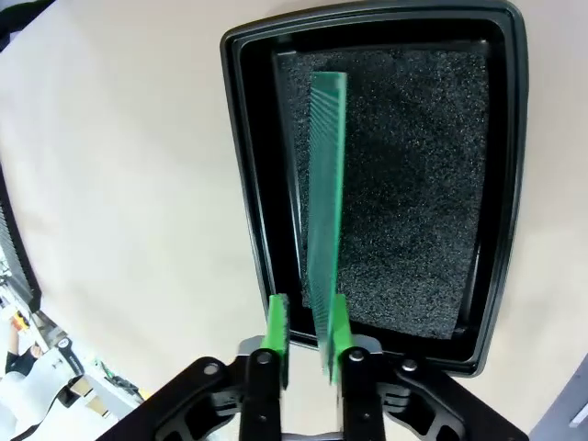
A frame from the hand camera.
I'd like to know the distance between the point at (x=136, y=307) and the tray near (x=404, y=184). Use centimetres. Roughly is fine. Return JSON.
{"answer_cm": 34}
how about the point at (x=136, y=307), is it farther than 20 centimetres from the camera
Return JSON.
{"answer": true}
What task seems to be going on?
Moving a green strip with a gripper
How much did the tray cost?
I can't tell the tray's price from the photo.
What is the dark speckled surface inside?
A black tray
